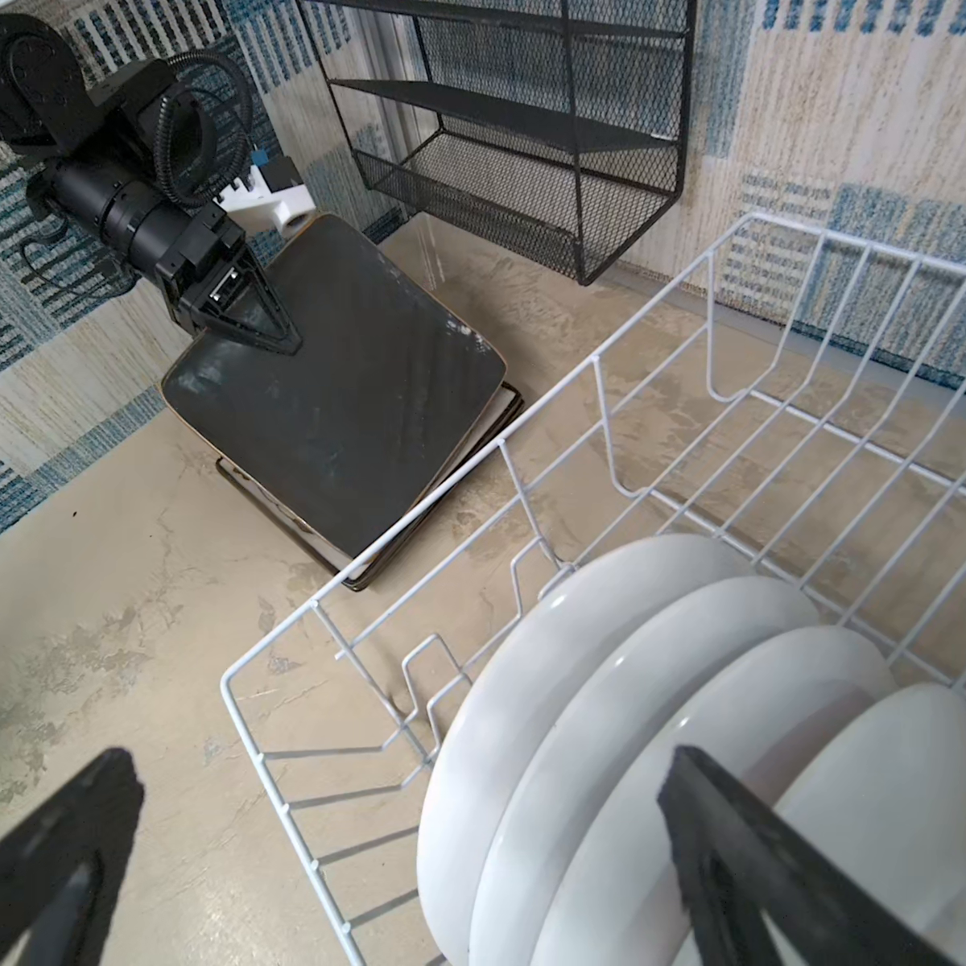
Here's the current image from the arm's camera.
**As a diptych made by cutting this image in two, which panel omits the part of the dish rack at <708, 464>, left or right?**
left

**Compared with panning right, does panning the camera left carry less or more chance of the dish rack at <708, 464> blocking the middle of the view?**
less

